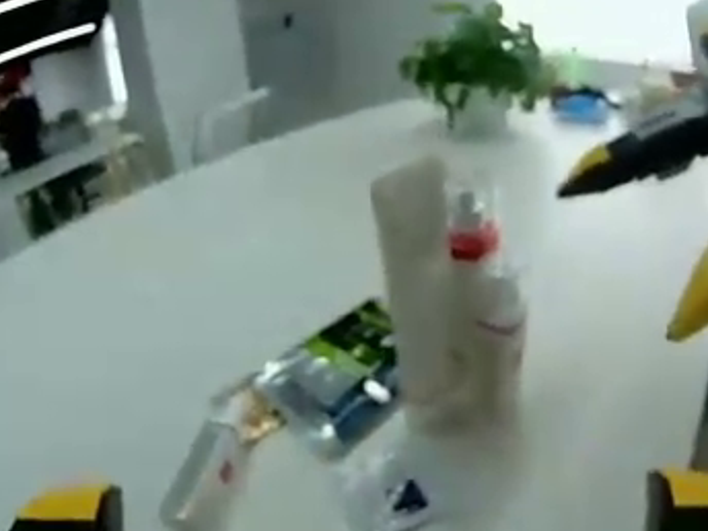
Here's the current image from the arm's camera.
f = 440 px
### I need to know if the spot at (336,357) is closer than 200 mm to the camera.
no

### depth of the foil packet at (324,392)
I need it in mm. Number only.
344

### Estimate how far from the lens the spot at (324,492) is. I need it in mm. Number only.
263

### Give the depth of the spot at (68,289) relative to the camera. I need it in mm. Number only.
603

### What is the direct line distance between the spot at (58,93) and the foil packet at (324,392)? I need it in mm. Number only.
4992

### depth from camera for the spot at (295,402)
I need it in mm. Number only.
338

